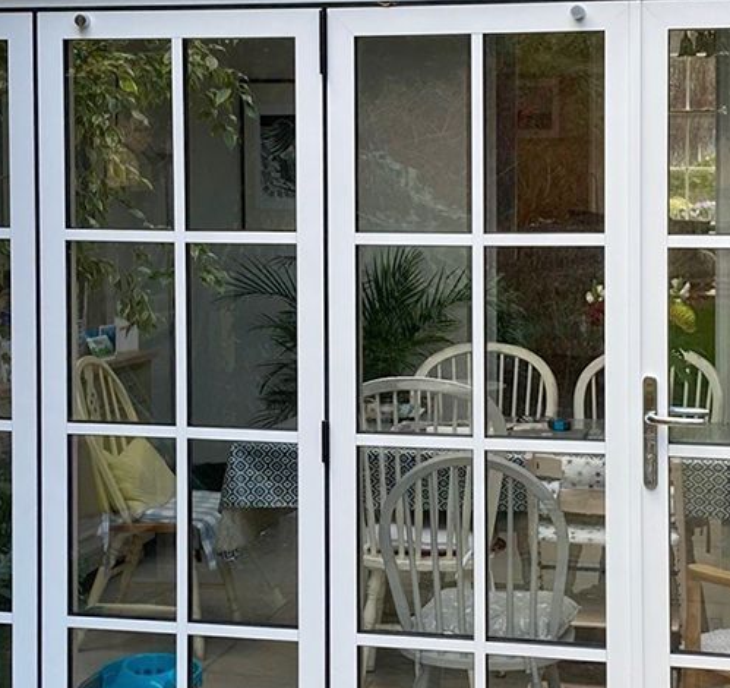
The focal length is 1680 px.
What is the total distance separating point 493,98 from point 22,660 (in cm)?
187

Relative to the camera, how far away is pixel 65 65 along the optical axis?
4.26 m

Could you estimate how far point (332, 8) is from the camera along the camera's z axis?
4.05 meters

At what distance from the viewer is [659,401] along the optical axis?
394cm

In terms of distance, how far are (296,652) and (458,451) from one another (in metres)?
0.65

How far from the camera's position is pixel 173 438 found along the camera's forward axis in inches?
167

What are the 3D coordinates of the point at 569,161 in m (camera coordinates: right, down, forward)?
(0.49, -0.43, 3.96)

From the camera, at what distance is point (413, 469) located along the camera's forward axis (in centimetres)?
412

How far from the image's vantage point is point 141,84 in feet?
13.8

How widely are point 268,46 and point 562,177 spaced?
80 cm

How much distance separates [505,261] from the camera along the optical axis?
4.01 meters

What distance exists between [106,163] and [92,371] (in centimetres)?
53

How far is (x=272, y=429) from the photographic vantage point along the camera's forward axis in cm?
420

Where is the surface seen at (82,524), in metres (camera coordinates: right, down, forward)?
(-0.72, 0.46, 4.34)

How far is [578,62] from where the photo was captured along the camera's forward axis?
12.9 ft

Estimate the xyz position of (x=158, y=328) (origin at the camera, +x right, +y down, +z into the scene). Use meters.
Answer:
(-0.52, -0.04, 4.24)

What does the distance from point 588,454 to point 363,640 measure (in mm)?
722

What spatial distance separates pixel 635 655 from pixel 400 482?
70cm
